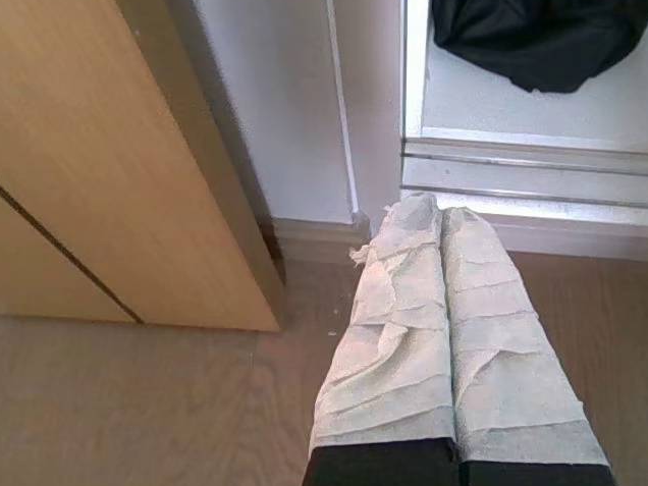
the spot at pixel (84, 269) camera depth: 61.3 cm
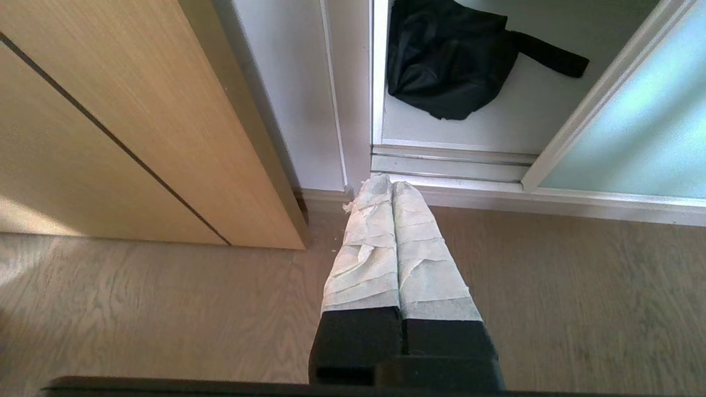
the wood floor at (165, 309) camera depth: 70.4 cm
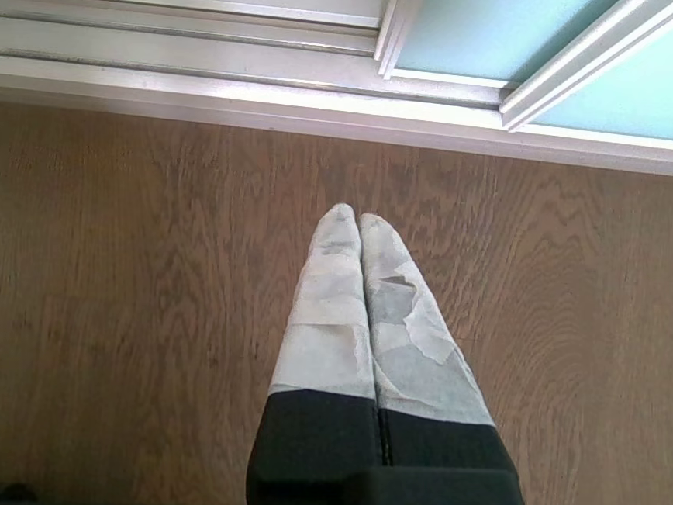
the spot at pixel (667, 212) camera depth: 65.1 cm
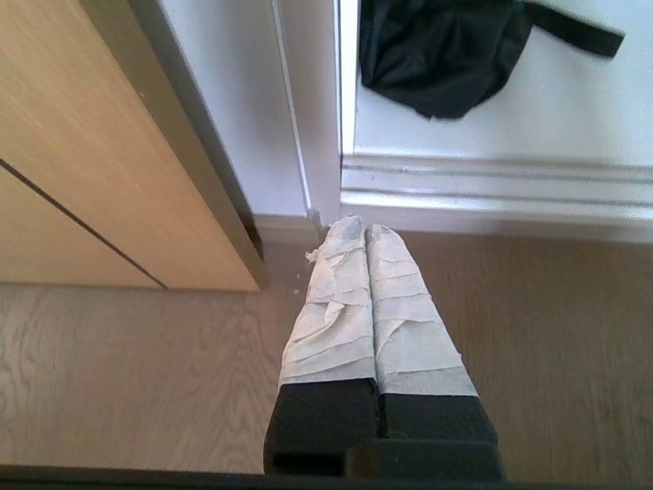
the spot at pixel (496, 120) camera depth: 75.6 cm
